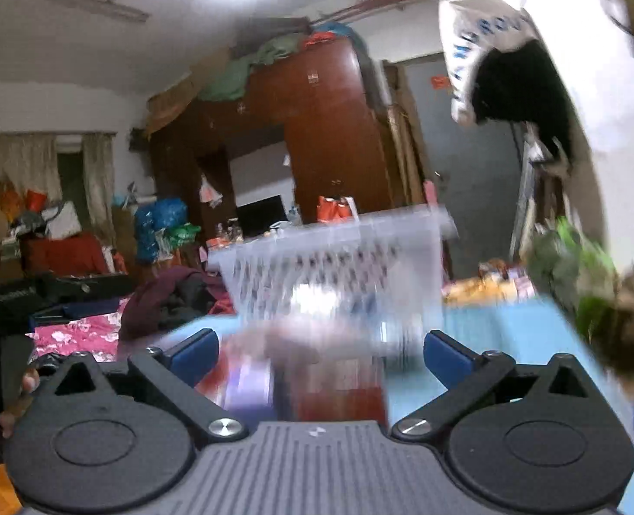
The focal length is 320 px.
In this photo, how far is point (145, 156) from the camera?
144.44 inches

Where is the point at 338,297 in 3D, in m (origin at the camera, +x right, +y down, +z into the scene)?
(0.022, 0.041, 0.327)

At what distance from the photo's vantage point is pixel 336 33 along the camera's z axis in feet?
7.533

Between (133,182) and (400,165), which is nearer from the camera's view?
(400,165)

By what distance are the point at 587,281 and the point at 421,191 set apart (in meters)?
2.117

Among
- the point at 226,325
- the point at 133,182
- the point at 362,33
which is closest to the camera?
the point at 226,325

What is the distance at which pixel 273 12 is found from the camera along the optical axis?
8.725 feet

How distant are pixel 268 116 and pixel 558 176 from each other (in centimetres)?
234.7

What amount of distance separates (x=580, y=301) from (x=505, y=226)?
1.985 meters

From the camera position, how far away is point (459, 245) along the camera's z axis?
97.29 inches

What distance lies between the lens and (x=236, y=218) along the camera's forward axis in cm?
350.3

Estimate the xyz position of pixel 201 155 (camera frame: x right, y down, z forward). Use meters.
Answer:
(-1.204, -1.057, 3.103)

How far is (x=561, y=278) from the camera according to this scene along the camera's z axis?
0.751 metres

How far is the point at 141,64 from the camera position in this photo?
299.5 cm

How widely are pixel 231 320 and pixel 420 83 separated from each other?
8.432ft

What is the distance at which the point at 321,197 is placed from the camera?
2.604m

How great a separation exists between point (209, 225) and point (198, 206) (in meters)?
0.236

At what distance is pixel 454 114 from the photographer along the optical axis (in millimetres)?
1052

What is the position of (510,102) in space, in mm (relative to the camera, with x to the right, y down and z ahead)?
(694, -561, 919)

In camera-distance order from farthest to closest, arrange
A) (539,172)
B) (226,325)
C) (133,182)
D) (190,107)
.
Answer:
1. (133,182)
2. (190,107)
3. (539,172)
4. (226,325)

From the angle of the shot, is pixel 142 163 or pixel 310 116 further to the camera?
pixel 142 163

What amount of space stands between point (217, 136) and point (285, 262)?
3048 mm

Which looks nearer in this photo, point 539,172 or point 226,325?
point 226,325
